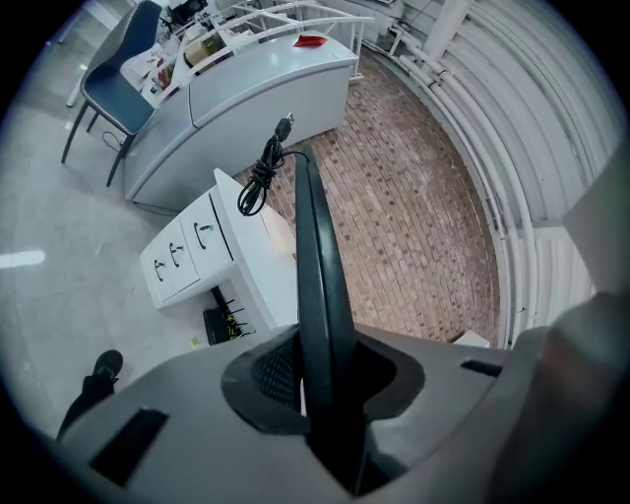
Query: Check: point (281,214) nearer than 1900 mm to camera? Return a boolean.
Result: true
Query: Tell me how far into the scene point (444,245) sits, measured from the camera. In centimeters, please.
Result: About 102.6 cm.
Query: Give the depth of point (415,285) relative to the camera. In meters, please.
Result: About 1.060 m from the camera.
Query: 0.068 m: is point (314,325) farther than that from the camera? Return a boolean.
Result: true
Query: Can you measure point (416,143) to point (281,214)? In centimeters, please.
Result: I get 131.0 cm.
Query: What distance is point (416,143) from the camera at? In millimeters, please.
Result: The depth is 973 mm.
